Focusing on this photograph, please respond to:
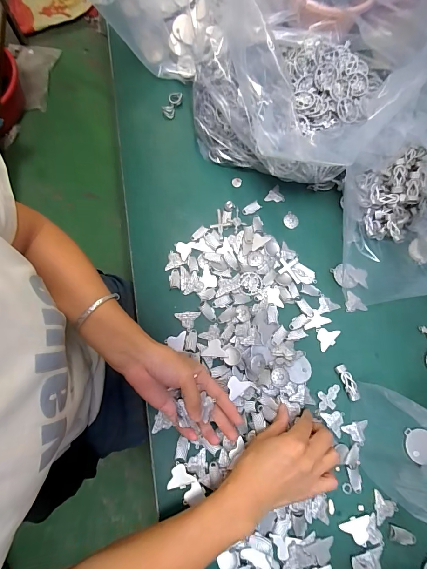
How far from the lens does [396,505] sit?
38.9 cm

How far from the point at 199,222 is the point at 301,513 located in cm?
39.3

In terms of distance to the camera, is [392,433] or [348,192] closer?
[392,433]

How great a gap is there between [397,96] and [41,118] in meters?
1.42

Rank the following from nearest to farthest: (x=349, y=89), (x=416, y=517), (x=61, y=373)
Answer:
(x=61, y=373), (x=416, y=517), (x=349, y=89)

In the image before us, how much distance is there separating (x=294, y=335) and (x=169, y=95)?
444mm

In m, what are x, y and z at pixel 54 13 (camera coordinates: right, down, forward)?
(-0.773, -1.311, 1.411)

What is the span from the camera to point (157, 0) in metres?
0.49

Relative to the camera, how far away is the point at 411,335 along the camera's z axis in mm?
448

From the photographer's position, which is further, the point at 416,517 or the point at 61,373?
the point at 416,517

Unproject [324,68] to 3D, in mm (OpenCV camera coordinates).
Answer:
(152, -298, 424)

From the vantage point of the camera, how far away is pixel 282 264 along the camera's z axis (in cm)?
45.3

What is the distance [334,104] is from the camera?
0.42m

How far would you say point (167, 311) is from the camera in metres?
0.43

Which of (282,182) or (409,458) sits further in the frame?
(282,182)

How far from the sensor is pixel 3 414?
21.2 centimetres

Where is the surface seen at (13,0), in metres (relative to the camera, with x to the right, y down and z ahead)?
(-0.992, -1.406, 1.433)

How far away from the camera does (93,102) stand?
1380mm

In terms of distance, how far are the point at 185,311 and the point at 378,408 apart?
0.28 metres

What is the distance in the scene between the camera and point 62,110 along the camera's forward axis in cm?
138.1

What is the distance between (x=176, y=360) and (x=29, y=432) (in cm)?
15.1

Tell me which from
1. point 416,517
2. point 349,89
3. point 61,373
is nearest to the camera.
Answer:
point 61,373

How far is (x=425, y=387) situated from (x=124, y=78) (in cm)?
64.8
